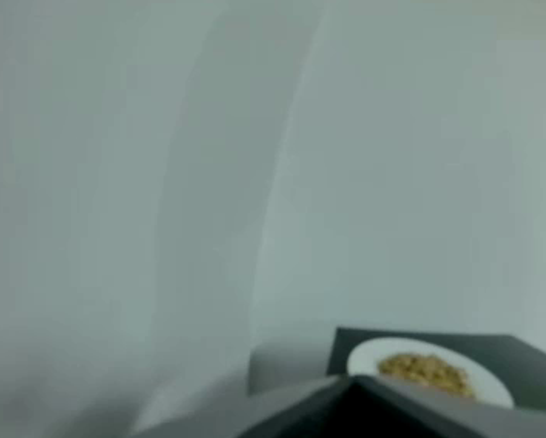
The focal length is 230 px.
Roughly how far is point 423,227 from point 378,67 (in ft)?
0.891

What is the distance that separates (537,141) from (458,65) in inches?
9.97

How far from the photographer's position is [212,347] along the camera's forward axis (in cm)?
31.5

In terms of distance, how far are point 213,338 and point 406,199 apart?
0.353 metres

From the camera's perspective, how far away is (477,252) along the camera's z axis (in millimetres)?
302

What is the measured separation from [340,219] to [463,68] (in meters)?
0.386

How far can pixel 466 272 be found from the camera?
302 millimetres

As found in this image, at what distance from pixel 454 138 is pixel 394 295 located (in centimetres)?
29.2

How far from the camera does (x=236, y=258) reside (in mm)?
322

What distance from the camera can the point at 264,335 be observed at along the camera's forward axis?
0.322m

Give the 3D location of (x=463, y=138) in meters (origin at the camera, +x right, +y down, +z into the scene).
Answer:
(0.312, -0.159, 0.312)

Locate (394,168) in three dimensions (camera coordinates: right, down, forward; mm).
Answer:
(175, -82, 319)

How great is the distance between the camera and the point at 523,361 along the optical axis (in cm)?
17.9

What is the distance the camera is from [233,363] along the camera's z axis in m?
0.321

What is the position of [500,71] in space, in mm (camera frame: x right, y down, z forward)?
(434, -349, 310)

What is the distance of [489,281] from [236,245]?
0.451m

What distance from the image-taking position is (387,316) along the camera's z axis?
0.310 meters

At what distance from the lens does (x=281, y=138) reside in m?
0.328
